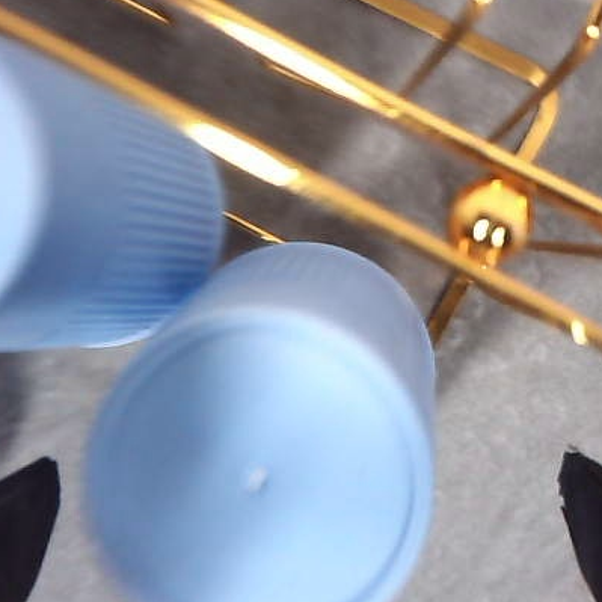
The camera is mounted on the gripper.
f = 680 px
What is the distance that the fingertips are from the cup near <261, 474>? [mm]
17 mm

